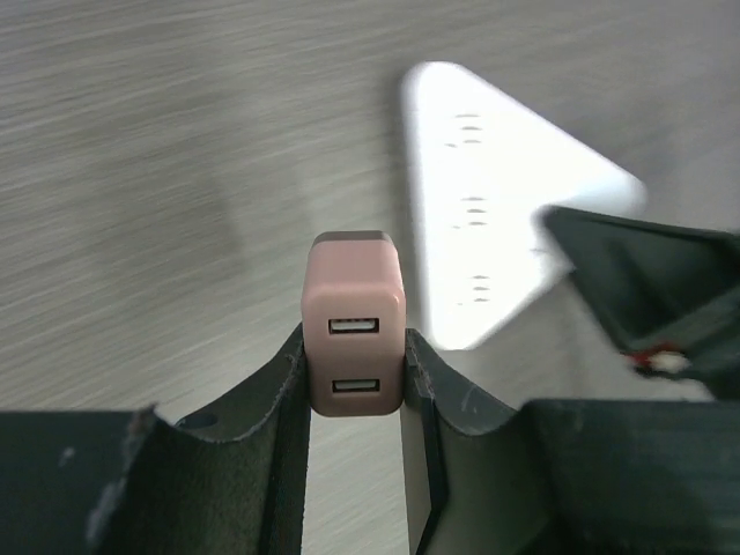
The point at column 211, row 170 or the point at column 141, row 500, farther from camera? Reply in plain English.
Between the point at column 211, row 170 and the point at column 141, row 500, the greater distance from the camera belongs to the point at column 211, row 170.

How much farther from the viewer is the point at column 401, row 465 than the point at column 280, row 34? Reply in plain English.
The point at column 401, row 465 is farther from the camera than the point at column 280, row 34 by 6.8 centimeters.

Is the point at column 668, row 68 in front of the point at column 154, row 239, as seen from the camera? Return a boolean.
False

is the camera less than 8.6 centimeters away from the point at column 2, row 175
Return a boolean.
False

